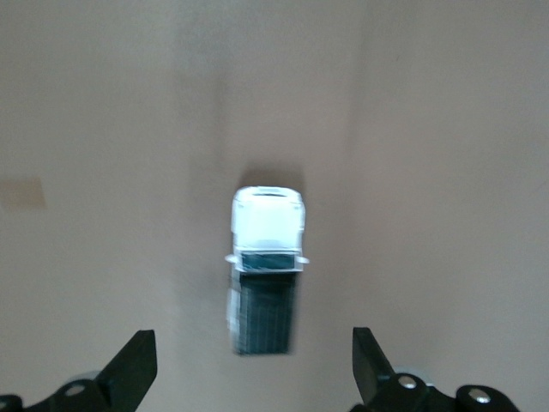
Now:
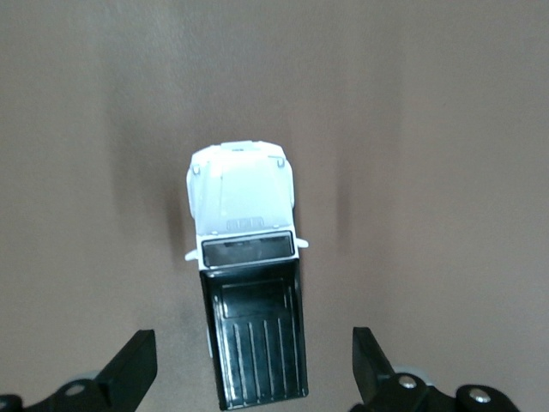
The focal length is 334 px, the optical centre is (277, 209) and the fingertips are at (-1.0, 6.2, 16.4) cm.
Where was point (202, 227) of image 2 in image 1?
[241, 242]
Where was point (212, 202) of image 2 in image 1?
[249, 226]
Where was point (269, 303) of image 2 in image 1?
[277, 296]
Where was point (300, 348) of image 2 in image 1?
[291, 324]
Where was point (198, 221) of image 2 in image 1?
[239, 237]
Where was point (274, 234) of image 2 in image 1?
[285, 252]
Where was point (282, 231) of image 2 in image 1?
[291, 251]
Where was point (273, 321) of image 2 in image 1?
[278, 307]
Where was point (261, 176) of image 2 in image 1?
[283, 214]
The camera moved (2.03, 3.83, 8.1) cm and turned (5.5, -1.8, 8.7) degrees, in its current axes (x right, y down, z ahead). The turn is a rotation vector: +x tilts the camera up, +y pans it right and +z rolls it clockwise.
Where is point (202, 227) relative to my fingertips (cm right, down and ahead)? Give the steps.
Same point in image 1: (241, 242)
Lens distortion: small
Without the rotation = (241, 242) rotated by (-5.5, 1.8, -8.7) degrees = (259, 279)
Disparity in x = 259 − 202 = 57 px
Pixels from centre = 259 − 277 = -18 px
Depth = (focal length × move right − pixels from centre × move ahead) ÷ disparity = (334 × 2.03 − (-18) × 8.1) ÷ 57 = (678.02 − (-145.8)) ÷ 57 = 823.82 ÷ 57 = 14.5 cm
Right of the camera = (x − centre x) × depth ÷ focal length = (202 − 277) × 14.5 ÷ 334 = -3.3 cm
Down from the camera = (y − centre y) × depth ÷ focal length = (227 − 209) × 14.5 ÷ 334 = 0.8 cm
Offset = (right, down, depth) − fingertips = (-3.3, 0.8, 14.5) − (-1.0, 6.2, 16.4) = (-2.3, -5.4, -1.9) cm
Is that point where the fingertips would close? no
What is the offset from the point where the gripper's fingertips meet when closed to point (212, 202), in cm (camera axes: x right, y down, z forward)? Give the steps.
Same point in image 1: (249, 226)
Lens distortion: small
Without the rotation = (249, 226) rotated by (-5.5, 1.8, -8.7) degrees = (265, 262)
Disparity in y = 262 − 202 = 60 px
Pixels from centre = 262 − 209 = 53 px
Depth = (focal length × move down − pixels from centre × move ahead) ÷ disparity = (334 × 3.83 − 53 × 8.1) ÷ 60 = (1279.22 − 429.3) ÷ 60 = 849.92 ÷ 60 = 14.2 cm
Right of the camera = (x − centre x) × depth ÷ focal length = (212 − 277) × 14.2 ÷ 334 = -2.8 cm
Down from the camera = (y − centre y) × depth ÷ focal length = (202 − 209) × 14.2 ÷ 334 = -0.3 cm
Offset = (right, down, depth) − fingertips = (-2.8, -0.3, 14.2) − (-1.0, 6.2, 16.4) = (-1.8, -6.5, -2.2) cm
Is that point where the fingertips would close? no
